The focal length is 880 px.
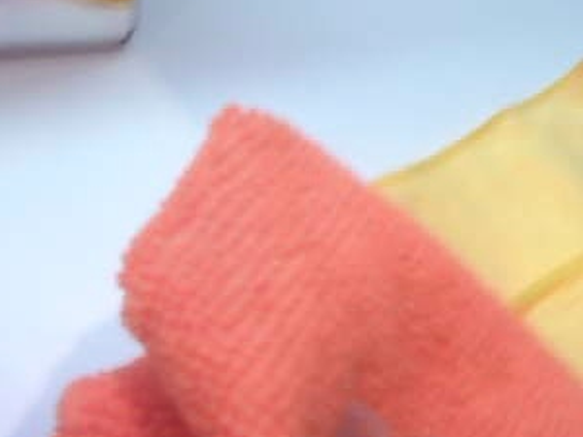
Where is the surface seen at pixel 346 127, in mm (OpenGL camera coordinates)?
(19, 32, -310)

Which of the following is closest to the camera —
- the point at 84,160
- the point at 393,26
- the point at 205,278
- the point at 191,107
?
the point at 205,278

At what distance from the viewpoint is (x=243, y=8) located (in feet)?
1.110

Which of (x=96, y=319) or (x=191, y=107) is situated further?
(x=191, y=107)

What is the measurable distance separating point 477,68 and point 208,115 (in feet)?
0.429

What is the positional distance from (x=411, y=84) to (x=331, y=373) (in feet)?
0.837

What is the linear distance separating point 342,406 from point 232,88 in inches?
8.43

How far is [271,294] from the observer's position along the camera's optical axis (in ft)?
0.321

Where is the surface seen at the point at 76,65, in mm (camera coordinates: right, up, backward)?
(-68, 49, -288)

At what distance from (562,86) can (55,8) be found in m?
0.206

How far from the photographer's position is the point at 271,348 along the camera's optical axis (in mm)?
94

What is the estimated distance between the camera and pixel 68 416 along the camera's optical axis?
94 millimetres

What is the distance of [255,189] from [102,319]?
0.135 meters

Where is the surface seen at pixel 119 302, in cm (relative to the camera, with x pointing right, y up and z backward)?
(-4.4, -2.1, -23.5)

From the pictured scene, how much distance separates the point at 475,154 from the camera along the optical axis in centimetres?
30.7

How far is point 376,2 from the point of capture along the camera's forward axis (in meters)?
0.373

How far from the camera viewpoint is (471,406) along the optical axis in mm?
116

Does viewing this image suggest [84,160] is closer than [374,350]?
No

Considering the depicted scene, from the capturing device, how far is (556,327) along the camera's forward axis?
0.248 meters

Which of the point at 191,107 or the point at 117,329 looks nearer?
the point at 117,329

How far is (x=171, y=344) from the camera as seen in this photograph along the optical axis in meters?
0.094

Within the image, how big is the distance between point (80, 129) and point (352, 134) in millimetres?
92

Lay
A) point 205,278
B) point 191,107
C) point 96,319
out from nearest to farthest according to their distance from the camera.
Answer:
point 205,278, point 96,319, point 191,107
